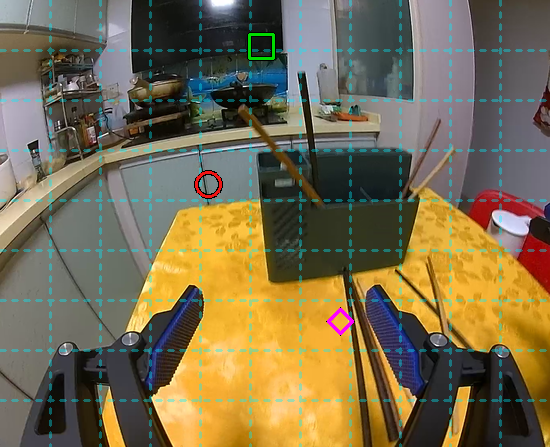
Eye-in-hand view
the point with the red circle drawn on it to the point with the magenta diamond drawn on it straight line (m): 0.848
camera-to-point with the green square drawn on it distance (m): 1.089
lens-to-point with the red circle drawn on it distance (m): 0.991
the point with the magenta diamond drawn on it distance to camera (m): 0.272
